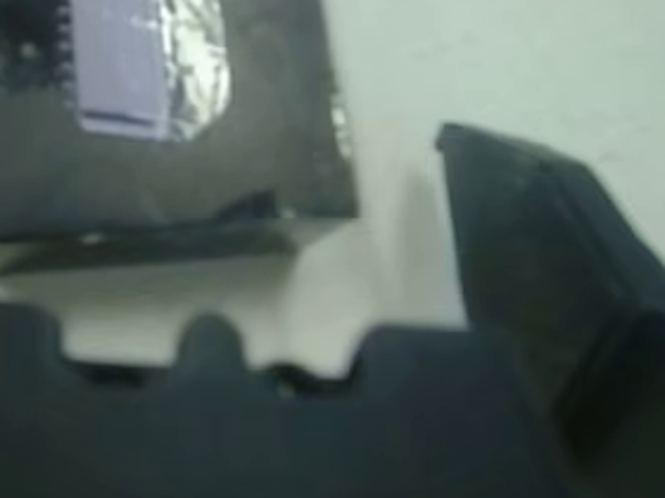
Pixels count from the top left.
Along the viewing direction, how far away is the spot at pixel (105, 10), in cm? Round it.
9cm
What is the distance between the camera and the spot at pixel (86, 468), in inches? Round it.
2in
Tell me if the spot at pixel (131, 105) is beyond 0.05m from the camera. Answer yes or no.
yes
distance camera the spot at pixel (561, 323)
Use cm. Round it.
9cm
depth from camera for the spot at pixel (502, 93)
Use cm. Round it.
14cm
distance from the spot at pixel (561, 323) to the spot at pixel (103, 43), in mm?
66mm
